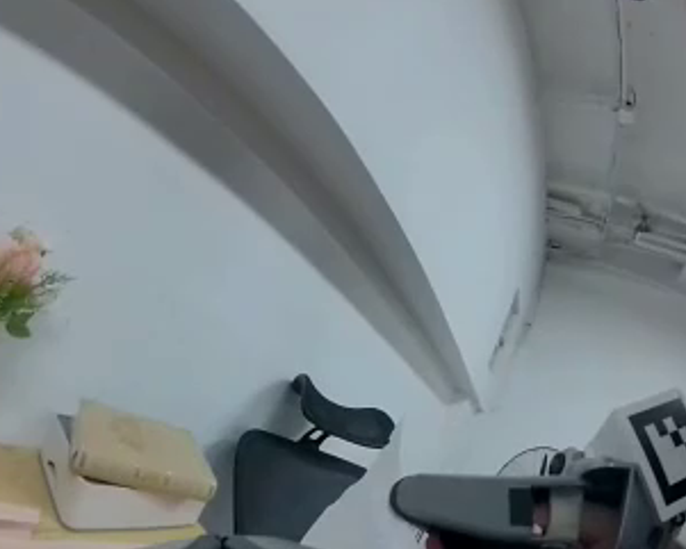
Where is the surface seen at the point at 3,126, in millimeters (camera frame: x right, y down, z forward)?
(-427, -244, 326)

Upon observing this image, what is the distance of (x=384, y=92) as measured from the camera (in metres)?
0.745

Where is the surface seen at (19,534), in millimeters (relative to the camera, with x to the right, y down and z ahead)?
(-362, 291, 201)

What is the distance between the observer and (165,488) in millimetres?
373

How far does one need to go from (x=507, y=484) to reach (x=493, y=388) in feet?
10.880

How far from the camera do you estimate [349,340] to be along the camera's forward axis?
1143mm

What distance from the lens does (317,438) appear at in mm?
960

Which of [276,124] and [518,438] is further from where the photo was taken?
[518,438]

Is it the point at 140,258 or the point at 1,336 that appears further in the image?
the point at 140,258

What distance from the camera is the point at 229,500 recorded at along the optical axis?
806 mm

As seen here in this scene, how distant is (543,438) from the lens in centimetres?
288.8

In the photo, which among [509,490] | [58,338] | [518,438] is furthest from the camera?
[518,438]

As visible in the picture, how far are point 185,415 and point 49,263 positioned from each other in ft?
1.448

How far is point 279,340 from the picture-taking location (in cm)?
86.0

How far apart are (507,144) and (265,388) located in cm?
156.6

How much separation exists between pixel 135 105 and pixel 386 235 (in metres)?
0.677

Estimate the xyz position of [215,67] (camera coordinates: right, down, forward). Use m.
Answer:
(-0.199, -0.384, 0.578)

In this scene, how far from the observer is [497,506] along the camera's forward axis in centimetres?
15.7

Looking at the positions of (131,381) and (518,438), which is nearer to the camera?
(131,381)

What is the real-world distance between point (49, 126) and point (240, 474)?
789 millimetres

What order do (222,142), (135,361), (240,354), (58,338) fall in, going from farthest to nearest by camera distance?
(240,354)
(222,142)
(135,361)
(58,338)

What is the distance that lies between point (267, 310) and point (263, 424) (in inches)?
13.40

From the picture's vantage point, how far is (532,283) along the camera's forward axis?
128.07 inches
